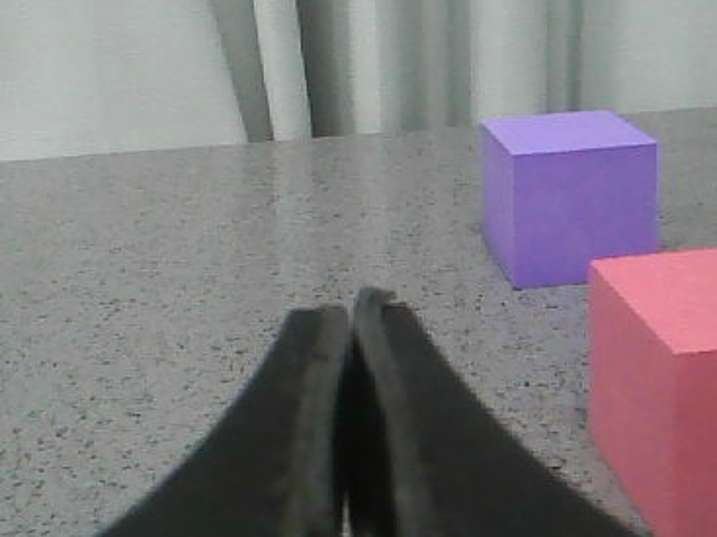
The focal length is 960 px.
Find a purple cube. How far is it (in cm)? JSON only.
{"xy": [567, 178], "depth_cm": 39.4}
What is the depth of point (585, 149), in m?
0.392
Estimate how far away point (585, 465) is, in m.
0.286
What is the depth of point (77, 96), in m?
0.653
